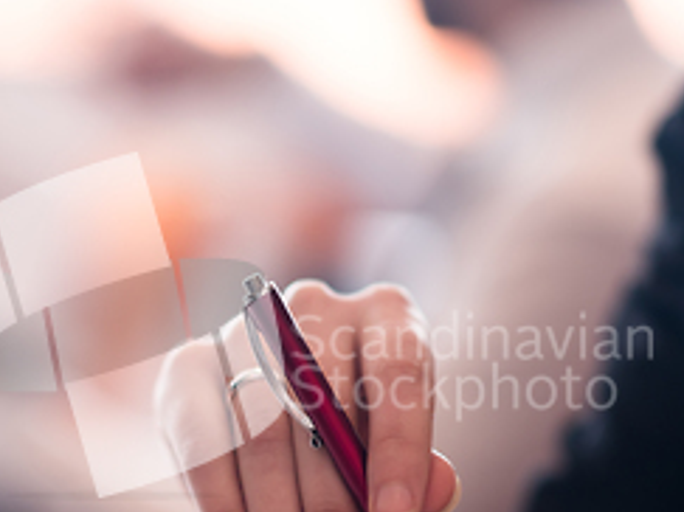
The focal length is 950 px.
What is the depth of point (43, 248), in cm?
30.4
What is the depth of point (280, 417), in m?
0.268
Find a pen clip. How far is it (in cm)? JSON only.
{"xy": [263, 355], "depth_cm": 26.7}
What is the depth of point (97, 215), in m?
0.313
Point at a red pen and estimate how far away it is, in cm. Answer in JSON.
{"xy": [347, 462], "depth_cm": 25.4}
